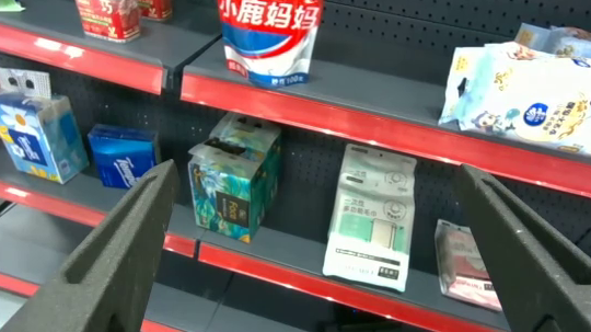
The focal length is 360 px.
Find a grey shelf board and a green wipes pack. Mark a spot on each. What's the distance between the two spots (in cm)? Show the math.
Grey shelf board: pixel (21, 247), depth ~ 112.2 cm
Green wipes pack: pixel (366, 258), depth ~ 75.6 cm
Gap in the image plane ~ 101.3 cm
Depth gap = 112.2 - 75.6 = 36.6 cm
Straight-line distance = sqrt(gap in the image plane**2 + depth gap**2) = sqrt(101.3**2 + 36.6**2) = 107.7 cm
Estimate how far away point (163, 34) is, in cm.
60.9
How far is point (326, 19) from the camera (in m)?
0.710
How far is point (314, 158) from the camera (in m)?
0.919
